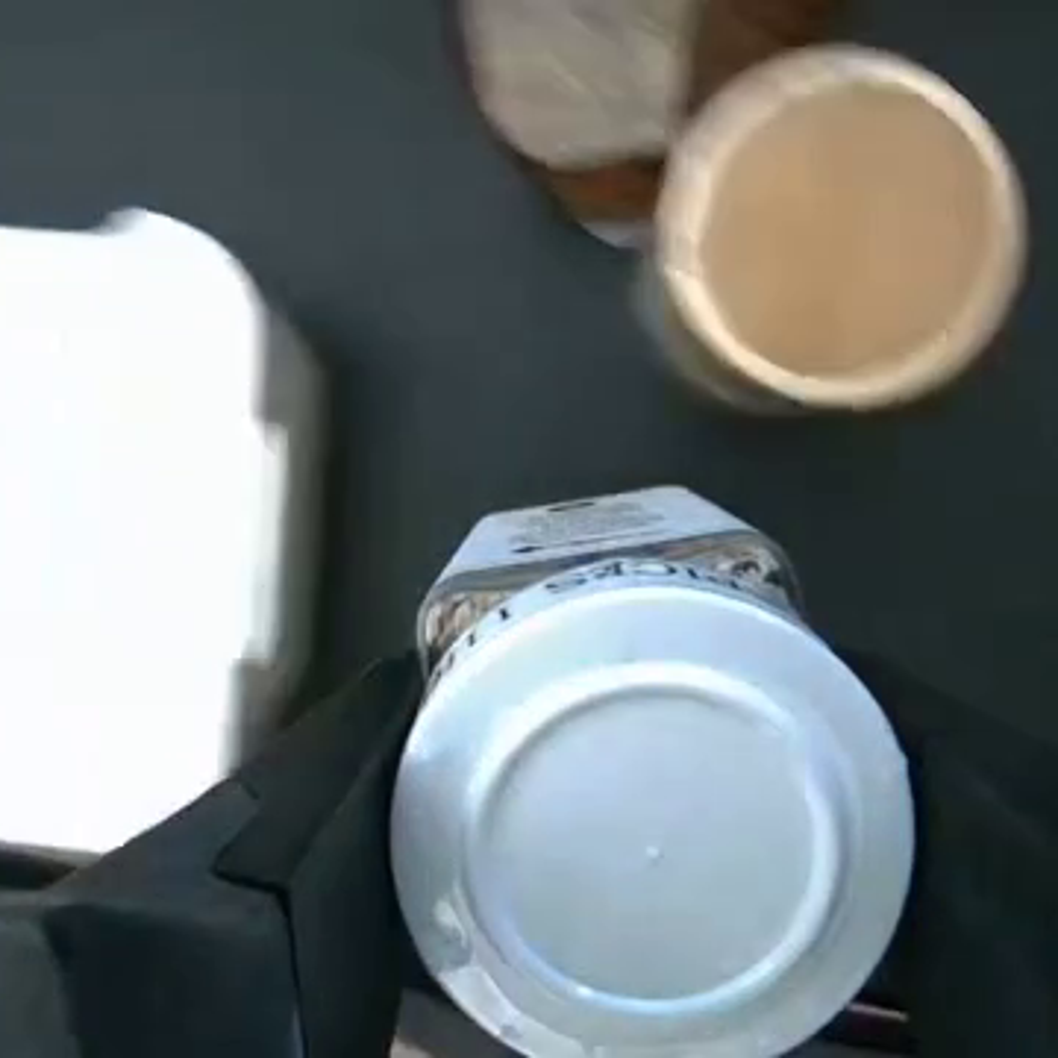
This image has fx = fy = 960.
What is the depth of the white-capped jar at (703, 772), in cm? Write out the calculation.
True size ≈ 4.3 cm
Endpoints: (401, 772), (906, 772)
Apparent size = 906 − 401 = 505 px
Distance from the camera = focal length × true size ÷ apparent size = 960 × 4.3 ÷ 505 = 8.2 cm
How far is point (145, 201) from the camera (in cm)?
27.8
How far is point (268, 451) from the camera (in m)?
0.220
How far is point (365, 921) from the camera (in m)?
0.076
